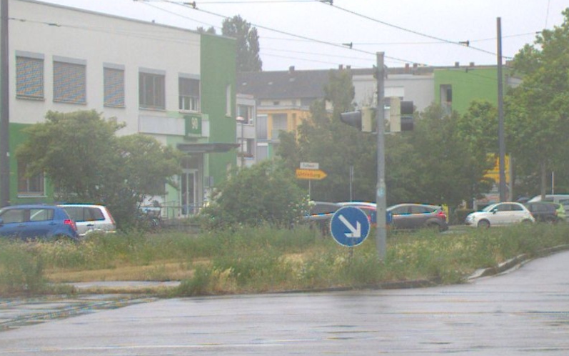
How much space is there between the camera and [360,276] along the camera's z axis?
35741 millimetres

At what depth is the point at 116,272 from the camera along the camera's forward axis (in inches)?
1708

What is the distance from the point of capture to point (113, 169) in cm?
7834

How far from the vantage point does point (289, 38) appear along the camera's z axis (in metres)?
36.1

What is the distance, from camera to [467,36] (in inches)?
1410

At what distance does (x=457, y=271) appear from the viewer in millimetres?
37809

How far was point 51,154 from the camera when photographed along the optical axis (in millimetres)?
78418

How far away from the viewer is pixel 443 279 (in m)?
36.4
